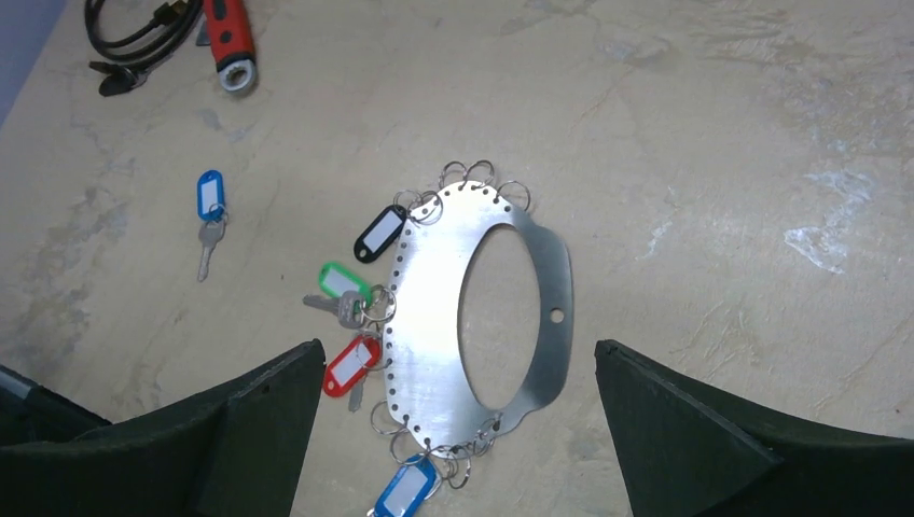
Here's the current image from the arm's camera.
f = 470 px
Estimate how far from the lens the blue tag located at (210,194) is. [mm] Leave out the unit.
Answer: 380
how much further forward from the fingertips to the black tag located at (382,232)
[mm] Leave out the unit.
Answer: 158
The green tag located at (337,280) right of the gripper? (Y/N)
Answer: N
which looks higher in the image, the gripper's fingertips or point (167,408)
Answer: the gripper's fingertips
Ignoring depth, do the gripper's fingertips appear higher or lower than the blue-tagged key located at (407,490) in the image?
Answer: higher
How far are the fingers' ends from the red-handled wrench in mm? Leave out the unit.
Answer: 379
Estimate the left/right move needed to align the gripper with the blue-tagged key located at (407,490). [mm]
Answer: left: 32
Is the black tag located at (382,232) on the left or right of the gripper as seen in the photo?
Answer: left
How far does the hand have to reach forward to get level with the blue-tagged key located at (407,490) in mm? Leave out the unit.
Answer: 10
